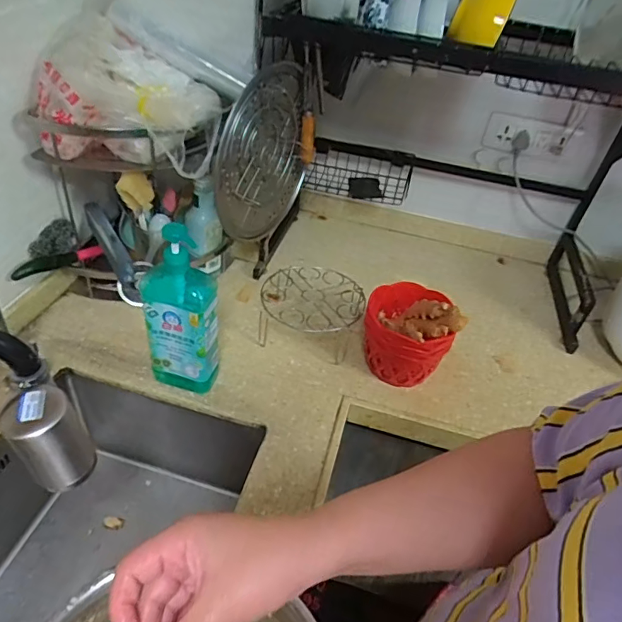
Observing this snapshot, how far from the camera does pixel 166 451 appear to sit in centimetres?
87.3

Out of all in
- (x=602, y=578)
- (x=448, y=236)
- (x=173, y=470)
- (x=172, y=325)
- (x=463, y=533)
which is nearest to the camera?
(x=602, y=578)

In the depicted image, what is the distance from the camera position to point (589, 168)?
1015 mm

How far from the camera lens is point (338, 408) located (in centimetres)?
79.3

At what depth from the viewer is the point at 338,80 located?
905mm

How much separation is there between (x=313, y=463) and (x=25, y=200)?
2.026 feet

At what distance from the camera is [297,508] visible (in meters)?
0.655

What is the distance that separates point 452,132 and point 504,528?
0.894 meters

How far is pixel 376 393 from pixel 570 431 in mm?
468

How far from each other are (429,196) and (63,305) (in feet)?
2.641

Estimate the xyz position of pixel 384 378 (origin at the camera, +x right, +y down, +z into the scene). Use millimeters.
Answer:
(125, 116, 832)

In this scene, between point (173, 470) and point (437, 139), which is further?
point (437, 139)

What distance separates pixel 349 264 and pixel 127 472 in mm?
633

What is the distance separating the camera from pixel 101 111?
0.706 metres

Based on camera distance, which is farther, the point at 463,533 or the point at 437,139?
the point at 437,139

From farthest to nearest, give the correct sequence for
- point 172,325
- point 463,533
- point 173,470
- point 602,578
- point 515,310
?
point 515,310 → point 173,470 → point 172,325 → point 463,533 → point 602,578

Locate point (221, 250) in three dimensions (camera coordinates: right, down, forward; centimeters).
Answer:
(-18.4, -12.4, 100.8)

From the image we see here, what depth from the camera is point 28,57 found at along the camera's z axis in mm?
711

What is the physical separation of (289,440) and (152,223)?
46.5 cm

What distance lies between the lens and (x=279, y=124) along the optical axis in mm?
821

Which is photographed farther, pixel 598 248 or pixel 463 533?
pixel 598 248

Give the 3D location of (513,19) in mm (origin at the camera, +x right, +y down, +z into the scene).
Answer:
(317, -456, 764)

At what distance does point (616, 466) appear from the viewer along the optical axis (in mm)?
295
